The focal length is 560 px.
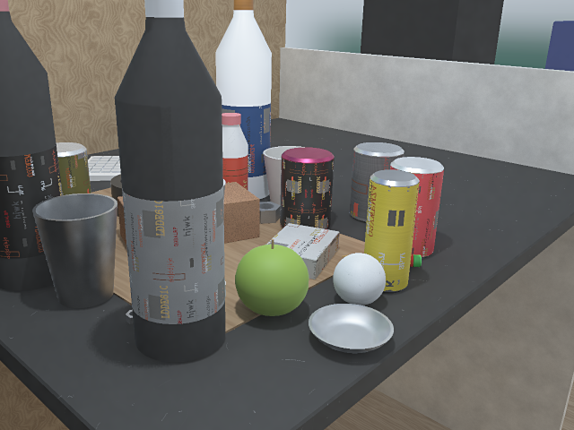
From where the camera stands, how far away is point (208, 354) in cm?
52.0

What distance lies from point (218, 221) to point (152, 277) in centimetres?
7.4

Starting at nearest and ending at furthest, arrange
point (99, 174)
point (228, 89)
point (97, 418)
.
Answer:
1. point (97, 418)
2. point (228, 89)
3. point (99, 174)

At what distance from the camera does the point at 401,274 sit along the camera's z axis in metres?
0.637

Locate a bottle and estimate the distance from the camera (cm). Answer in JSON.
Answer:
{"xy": [8, 144], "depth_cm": 56.6}

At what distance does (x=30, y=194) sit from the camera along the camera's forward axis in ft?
1.942

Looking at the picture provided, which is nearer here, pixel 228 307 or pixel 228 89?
pixel 228 307

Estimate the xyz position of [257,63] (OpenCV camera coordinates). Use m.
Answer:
(-0.045, -0.231, 0.855)

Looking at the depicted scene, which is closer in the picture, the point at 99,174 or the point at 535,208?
the point at 535,208

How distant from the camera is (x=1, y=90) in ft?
1.795

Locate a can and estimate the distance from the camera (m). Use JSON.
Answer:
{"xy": [306, 187], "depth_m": 0.769}

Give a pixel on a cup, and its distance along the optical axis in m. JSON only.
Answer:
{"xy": [79, 246], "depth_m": 0.559}

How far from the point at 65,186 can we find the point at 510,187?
0.762m

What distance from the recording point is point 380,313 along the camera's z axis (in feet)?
1.866

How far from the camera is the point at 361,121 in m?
1.425

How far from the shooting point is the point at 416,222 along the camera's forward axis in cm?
71.1

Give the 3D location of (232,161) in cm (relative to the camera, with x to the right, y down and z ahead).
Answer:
(-8.1, -7.9, 83.6)

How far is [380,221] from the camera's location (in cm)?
61.6

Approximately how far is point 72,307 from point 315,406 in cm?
28.9

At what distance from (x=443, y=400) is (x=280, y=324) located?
1054 mm
